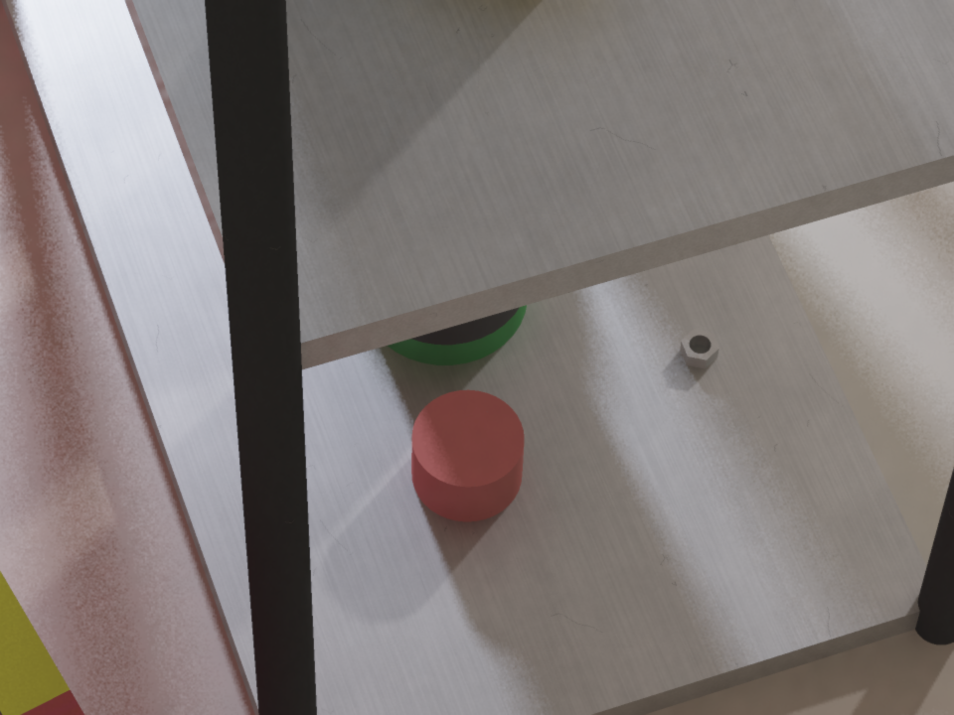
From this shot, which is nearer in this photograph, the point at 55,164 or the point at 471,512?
the point at 471,512

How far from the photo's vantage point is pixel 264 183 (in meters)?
0.895

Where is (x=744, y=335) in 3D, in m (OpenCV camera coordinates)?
(0.103, -0.009, 1.352)

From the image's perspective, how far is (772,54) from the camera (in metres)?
1.041

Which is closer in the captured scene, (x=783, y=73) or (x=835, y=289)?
(x=783, y=73)

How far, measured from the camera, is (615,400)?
4.381 ft

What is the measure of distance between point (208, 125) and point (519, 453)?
0.302 meters

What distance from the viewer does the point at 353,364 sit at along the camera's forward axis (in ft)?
4.401

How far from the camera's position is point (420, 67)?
103.6cm

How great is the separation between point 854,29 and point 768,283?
0.326 m

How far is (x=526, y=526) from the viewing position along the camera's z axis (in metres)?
1.306

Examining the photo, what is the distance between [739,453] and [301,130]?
35.2 cm

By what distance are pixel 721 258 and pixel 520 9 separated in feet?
1.113

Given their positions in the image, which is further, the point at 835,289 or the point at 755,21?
the point at 835,289

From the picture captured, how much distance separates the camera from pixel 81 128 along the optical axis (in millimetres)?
1397

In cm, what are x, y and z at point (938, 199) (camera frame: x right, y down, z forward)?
(18.5, -6.4, 140.5)

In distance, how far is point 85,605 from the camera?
1.301 meters
